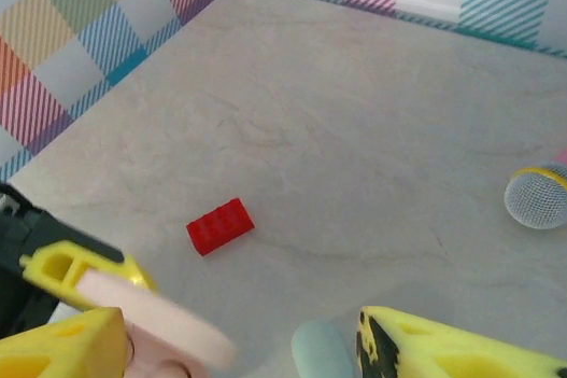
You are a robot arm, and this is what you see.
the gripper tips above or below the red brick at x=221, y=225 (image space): below
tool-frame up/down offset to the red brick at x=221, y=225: down 0.17 m
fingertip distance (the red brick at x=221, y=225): 0.34 m
